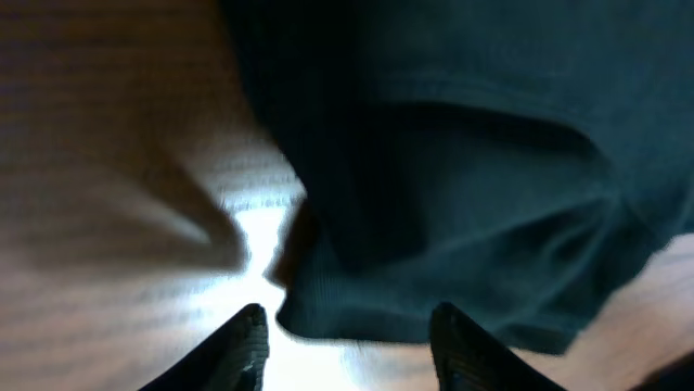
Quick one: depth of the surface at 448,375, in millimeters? That's 82 mm.
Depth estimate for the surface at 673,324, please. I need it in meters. The camera is 0.265 m from the surface at 673,324.
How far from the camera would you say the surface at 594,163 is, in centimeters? Somewhere near 14.5 cm.
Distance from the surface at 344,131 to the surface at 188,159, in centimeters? Straight line: 4.1 cm.
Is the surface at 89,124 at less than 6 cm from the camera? No.
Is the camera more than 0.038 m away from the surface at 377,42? Yes.
